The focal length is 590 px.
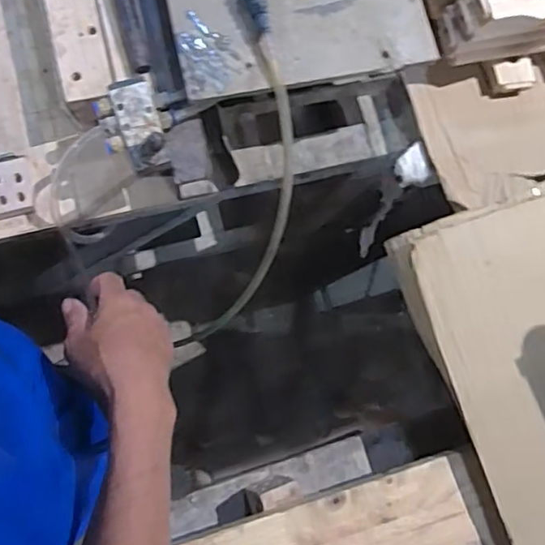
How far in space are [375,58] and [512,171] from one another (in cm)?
36.4

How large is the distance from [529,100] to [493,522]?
58.9 centimetres

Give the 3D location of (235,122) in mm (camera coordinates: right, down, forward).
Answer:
(-48, -193, 741)

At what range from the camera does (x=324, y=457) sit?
0.84 meters

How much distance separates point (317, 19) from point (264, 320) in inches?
41.99

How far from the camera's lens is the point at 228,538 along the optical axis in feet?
2.30

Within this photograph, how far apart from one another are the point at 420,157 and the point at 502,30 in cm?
19.9

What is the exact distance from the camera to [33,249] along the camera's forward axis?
105.6 cm

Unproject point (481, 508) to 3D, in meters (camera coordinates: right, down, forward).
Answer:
(0.238, 0.269, 0.738)

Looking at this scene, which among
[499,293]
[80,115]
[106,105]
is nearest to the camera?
[106,105]

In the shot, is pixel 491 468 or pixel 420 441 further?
pixel 420 441

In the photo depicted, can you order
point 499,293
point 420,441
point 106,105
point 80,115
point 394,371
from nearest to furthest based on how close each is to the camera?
point 106,105
point 80,115
point 499,293
point 420,441
point 394,371

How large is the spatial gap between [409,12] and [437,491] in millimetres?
553

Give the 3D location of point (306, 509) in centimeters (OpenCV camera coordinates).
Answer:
(3.6, 26.9, 71.9)

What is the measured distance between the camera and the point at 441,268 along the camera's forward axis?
0.74 metres

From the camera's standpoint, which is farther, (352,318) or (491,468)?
(352,318)

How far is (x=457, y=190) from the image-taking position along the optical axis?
88.1 centimetres

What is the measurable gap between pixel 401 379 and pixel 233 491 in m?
0.75

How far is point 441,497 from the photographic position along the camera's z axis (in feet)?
2.44

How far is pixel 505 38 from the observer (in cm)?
81.2

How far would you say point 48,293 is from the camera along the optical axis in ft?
3.98

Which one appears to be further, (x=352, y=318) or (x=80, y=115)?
(x=352, y=318)

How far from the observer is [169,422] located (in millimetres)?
481
